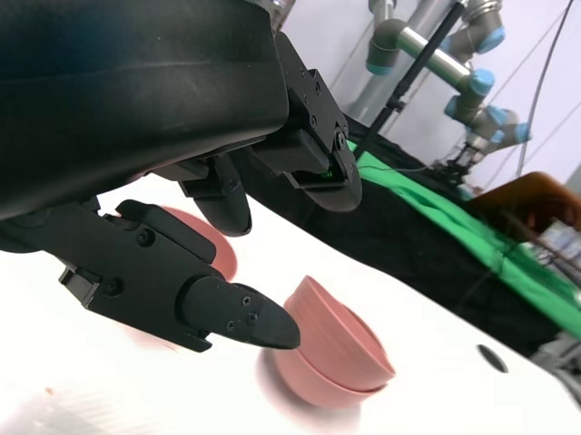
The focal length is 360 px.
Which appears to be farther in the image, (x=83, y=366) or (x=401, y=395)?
(x=401, y=395)

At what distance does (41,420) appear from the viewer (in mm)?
208

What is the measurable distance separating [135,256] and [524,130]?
4.837ft

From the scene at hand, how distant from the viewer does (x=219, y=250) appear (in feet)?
1.153

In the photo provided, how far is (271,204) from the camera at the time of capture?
91.1 centimetres

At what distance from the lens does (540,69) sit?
68.15 inches

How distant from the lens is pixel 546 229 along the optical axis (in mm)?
1005

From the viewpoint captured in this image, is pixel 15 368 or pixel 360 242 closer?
pixel 15 368

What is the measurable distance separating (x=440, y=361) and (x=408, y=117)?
159.3 centimetres

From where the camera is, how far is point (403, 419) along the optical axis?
370 mm

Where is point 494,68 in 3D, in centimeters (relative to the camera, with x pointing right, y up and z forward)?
(98.8, 74.3, 177.2)

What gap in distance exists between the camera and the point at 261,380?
315 mm

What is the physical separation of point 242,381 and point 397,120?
1.809 m

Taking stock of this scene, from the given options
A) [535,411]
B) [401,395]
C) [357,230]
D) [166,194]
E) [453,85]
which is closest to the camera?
[401,395]

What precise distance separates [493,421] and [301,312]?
347mm

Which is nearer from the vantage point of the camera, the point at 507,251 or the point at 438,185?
the point at 507,251

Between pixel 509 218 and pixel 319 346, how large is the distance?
0.998 m

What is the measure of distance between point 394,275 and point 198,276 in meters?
0.861

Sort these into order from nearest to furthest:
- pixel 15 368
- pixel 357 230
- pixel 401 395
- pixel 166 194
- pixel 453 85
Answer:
pixel 15 368, pixel 401 395, pixel 166 194, pixel 357 230, pixel 453 85

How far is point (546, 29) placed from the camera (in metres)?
1.680

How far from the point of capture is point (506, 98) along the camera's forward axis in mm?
1802

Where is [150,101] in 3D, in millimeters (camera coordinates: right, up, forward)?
(-25, 20, 61)

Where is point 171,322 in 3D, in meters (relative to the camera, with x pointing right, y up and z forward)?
(-0.038, -0.032, 0.108)
